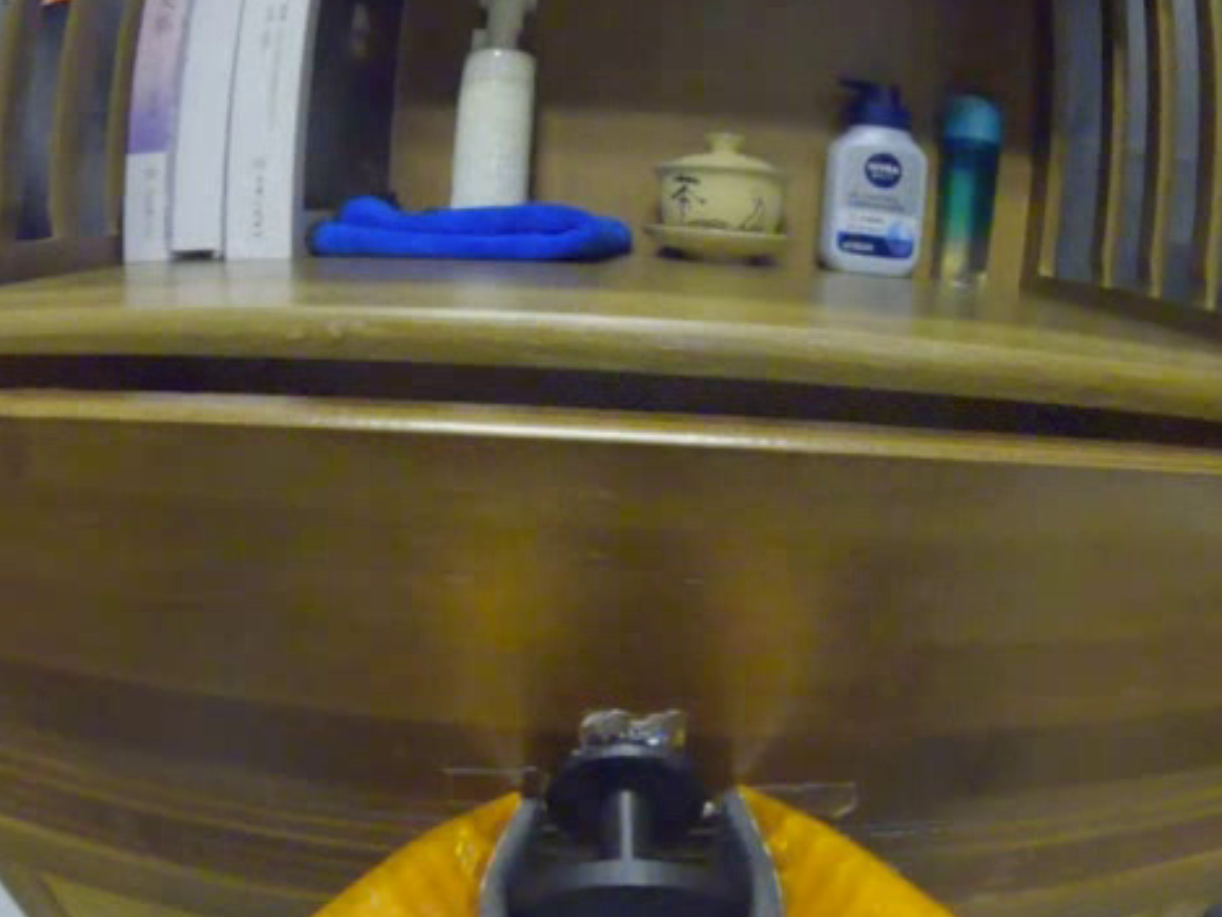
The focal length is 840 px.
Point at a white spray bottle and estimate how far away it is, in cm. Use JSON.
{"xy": [496, 102], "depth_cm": 43.6}
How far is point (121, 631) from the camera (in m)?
0.138
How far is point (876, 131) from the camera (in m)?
0.452
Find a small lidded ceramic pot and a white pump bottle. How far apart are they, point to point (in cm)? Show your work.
Small lidded ceramic pot: at (720, 194), depth ≈ 42.9 cm
White pump bottle: at (876, 186), depth ≈ 46.4 cm
Gap across the image ≈ 10.2 cm
Depth gap = 46.4 − 42.9 = 3.5 cm
Distance = √(gap across the image² + depth gap²) = √(10.2² + 3.5²) = 10.8 cm
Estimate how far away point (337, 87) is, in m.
0.379
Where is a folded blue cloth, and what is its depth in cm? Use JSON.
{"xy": [470, 230], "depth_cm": 38.0}
